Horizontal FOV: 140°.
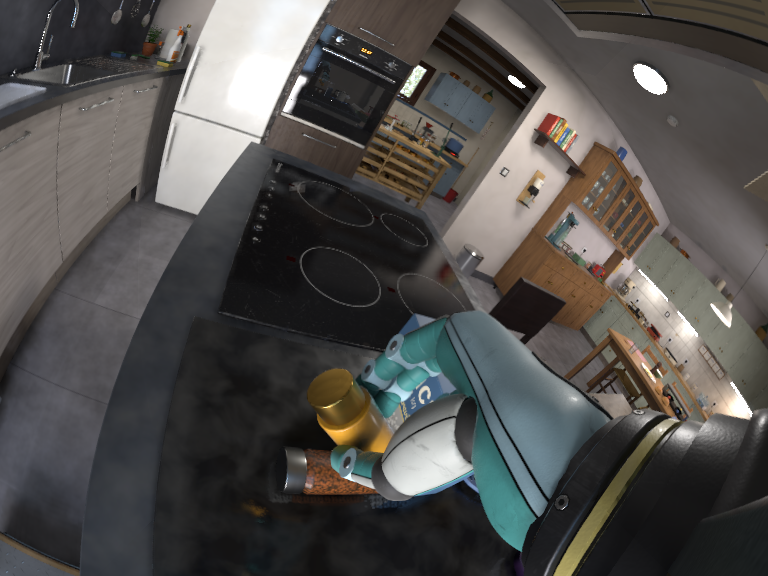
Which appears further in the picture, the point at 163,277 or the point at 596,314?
the point at 596,314

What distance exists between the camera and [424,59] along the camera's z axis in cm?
448.5

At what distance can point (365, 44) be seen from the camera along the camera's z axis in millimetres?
1400

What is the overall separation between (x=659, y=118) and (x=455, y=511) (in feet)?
10.043

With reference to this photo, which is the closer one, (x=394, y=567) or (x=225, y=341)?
(x=394, y=567)

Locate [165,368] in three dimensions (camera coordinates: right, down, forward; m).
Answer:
(-0.219, 0.081, 0.254)

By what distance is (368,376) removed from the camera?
180 mm

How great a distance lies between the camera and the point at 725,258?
2.396m

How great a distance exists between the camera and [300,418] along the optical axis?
29.5 centimetres

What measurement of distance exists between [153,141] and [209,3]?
1142 millimetres

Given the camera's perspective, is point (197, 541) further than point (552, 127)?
No

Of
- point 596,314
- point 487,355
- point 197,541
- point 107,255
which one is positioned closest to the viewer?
point 487,355

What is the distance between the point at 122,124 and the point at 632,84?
3354 millimetres

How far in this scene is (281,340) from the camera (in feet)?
1.181

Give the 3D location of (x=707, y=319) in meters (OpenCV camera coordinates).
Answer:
(4.564, 0.444, 2.711)

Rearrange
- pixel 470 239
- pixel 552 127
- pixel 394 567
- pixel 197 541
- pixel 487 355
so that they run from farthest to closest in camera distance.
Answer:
pixel 470 239 > pixel 552 127 > pixel 394 567 > pixel 197 541 > pixel 487 355

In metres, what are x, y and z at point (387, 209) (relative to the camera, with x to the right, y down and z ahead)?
(0.010, -0.233, 0.909)

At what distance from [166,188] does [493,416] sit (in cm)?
222.5

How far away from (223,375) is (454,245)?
3136 mm

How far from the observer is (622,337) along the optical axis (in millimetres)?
2478

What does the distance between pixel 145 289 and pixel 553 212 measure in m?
3.634

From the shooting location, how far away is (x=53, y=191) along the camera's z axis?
2.176ft

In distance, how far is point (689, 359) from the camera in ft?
9.849
